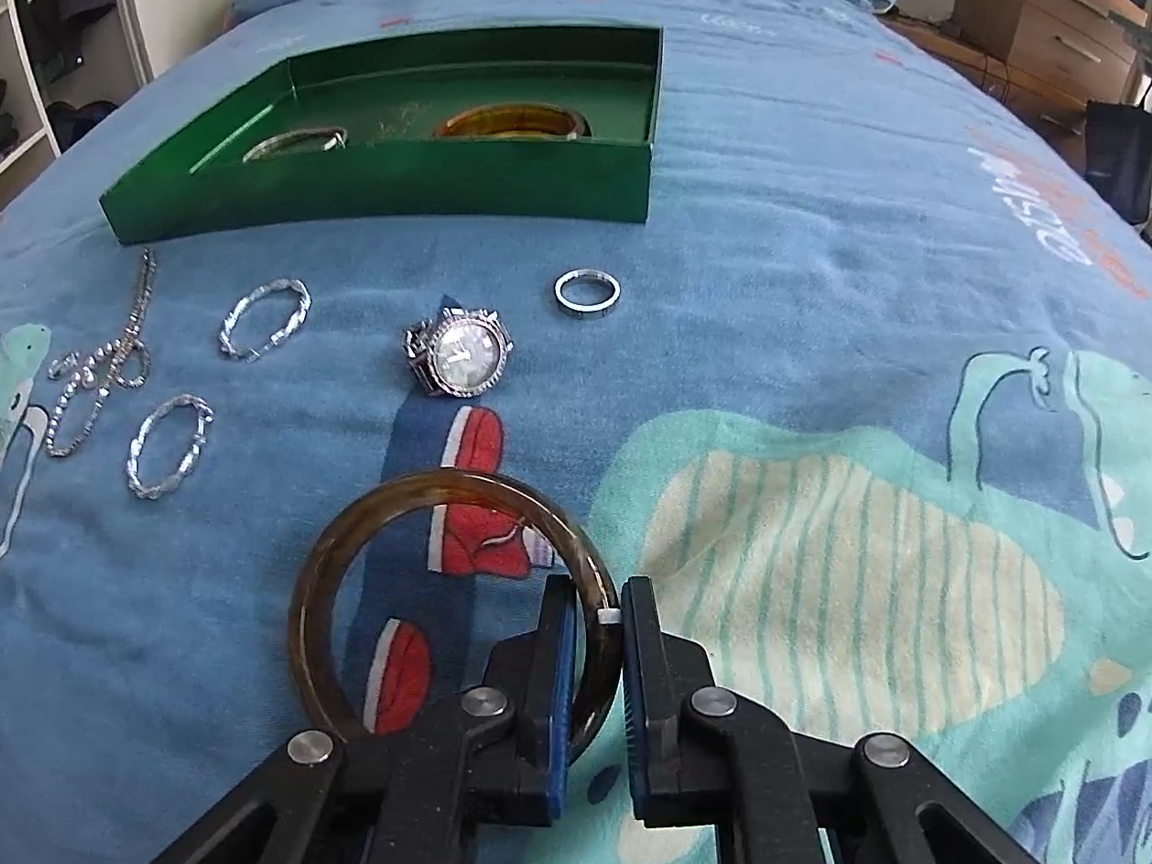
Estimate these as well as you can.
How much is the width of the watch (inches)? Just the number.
1.2
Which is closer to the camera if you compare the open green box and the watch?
watch
